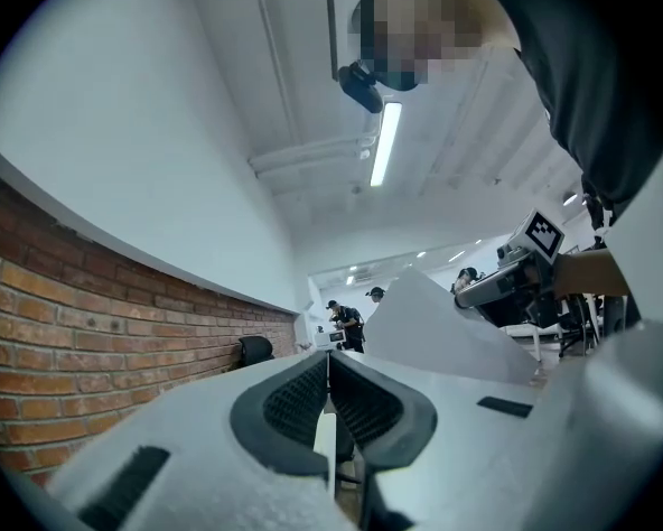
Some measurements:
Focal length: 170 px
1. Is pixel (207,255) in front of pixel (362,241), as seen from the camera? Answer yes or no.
yes
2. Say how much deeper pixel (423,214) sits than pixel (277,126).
I'd say 1.88 meters.
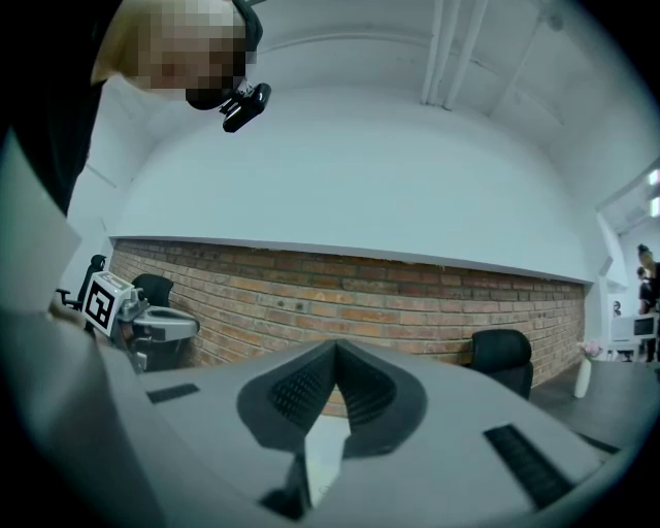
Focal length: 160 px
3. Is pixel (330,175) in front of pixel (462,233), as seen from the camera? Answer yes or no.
no
